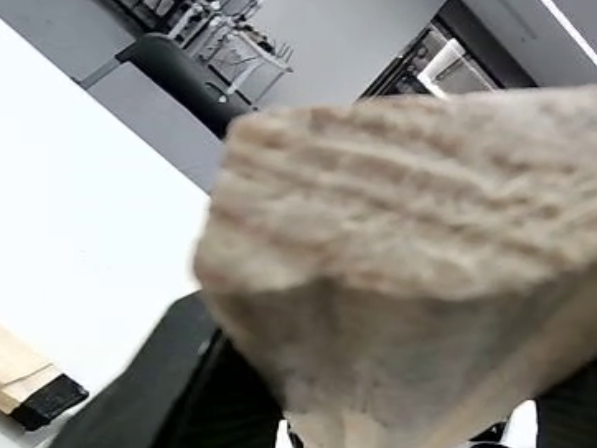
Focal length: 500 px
What distance is the surface at (340, 396) from the camera at? Roughly is fine.
3in, roughly.

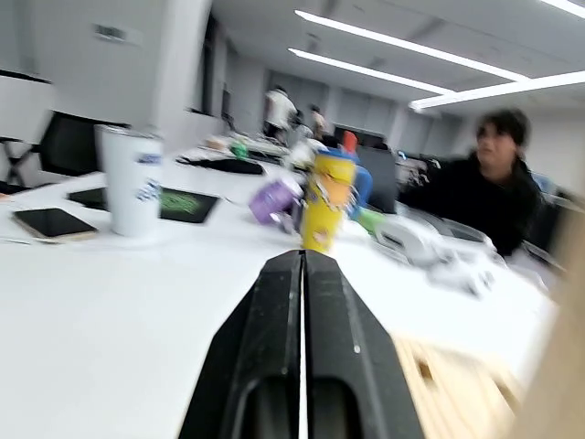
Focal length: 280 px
What distance is the surface at (122, 190) from the camera at? Roughly is fine.
18in, roughly.

